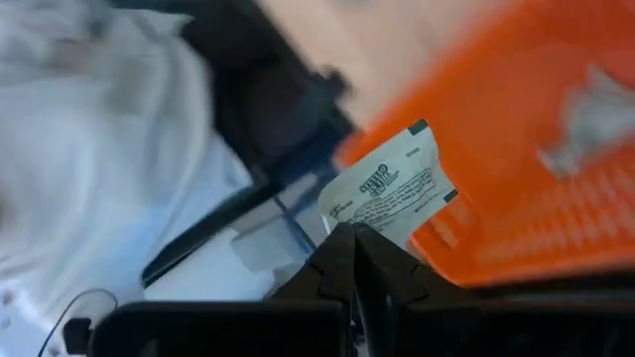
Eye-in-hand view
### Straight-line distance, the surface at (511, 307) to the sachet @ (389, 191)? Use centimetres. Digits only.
8.1

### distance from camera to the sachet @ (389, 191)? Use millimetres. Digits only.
115

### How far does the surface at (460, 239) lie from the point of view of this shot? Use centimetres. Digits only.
21.0

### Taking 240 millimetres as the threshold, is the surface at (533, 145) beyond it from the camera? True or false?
False

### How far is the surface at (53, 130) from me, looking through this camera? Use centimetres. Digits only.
43.6

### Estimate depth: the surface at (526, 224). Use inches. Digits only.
7.2

